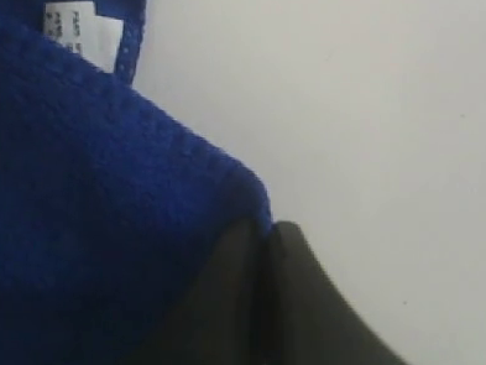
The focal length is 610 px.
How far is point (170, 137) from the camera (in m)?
0.14
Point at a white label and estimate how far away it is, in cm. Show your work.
Position in the image: (85, 32)
Edges: (45, 5), (117, 48)
Span in the image = √((117 - 45)² + (48 - 5)²) = 84 px
Physical span ≈ 2.1 cm
Depth = focal length · physical span / span in the image = 610 · 2.1 / 84 = 15.2 cm
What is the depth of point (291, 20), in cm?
18.0
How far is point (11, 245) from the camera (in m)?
0.15
